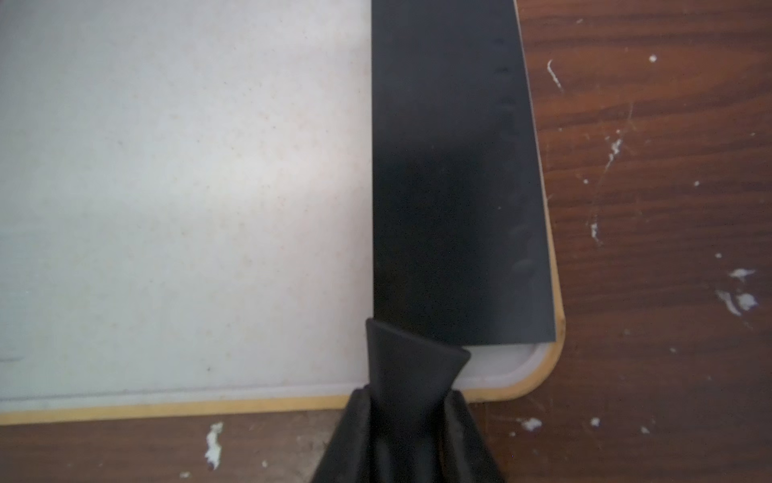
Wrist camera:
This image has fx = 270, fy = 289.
### Want to know: the board near 167,188 or the knife near 451,188, nearer the gripper tips?
the knife

